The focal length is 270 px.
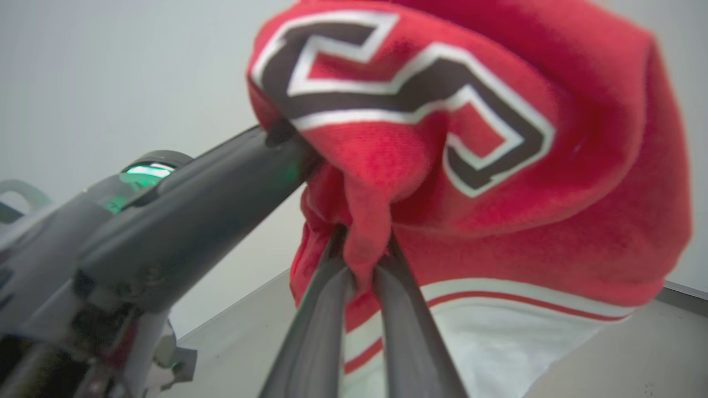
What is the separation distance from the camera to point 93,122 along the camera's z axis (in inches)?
19.90

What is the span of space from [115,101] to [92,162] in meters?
0.13

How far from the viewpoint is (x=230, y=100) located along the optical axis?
0.59m

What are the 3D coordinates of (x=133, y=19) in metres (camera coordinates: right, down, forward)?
(-0.414, -0.335, 0.488)

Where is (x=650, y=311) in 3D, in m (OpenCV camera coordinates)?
(0.698, 0.269, 0.600)

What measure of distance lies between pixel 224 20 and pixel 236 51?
6.0 cm

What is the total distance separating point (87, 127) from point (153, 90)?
0.464 feet

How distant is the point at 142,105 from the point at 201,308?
0.48 meters

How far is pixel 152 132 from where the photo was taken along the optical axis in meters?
0.55

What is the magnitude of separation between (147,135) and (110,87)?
10.5cm

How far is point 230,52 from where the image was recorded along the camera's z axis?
56.8cm

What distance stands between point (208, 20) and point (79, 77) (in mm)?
263

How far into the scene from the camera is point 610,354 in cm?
54.1

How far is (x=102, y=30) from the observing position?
0.48 meters

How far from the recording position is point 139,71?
51.2 centimetres

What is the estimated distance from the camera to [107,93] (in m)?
0.50

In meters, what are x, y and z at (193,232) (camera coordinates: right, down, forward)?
(-0.043, 0.009, 0.073)

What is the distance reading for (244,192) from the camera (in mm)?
77
